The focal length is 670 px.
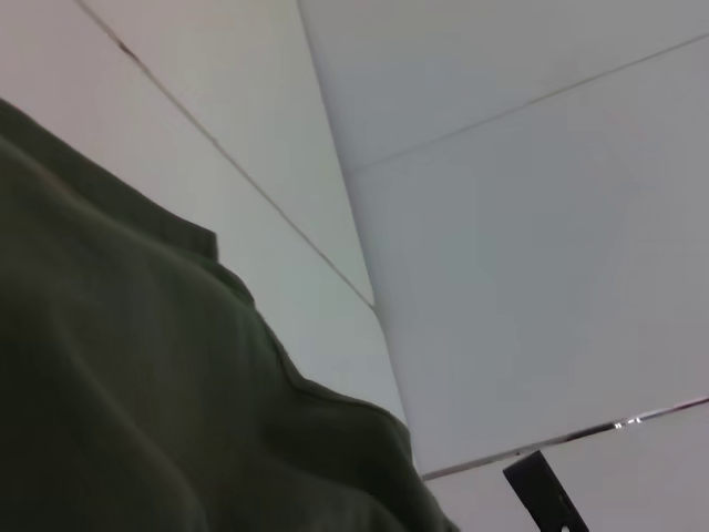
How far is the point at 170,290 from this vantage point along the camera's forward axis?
0.28 meters

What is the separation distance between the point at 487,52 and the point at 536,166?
161 millimetres

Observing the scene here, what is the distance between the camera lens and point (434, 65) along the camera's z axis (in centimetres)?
82.0

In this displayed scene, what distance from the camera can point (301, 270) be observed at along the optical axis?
512mm

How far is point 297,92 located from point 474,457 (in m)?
0.42

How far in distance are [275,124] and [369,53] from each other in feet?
1.06

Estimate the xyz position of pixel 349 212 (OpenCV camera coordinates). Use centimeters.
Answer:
(0.3, -6.7, 77.8)

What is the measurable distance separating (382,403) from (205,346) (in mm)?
358

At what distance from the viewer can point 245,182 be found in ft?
1.48

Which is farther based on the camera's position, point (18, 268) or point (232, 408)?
point (232, 408)

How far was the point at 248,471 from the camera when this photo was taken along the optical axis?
28.7 cm

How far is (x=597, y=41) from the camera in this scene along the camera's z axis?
29.98 inches

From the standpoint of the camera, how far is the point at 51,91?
261 millimetres

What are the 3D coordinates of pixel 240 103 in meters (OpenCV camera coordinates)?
(-0.078, -0.124, 0.501)

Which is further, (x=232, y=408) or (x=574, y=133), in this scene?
(x=574, y=133)

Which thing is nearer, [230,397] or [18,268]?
[18,268]

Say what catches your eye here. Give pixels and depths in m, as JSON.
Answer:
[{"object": "shirt", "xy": [133, 421], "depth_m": 0.227}]

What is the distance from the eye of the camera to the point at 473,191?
0.76 meters
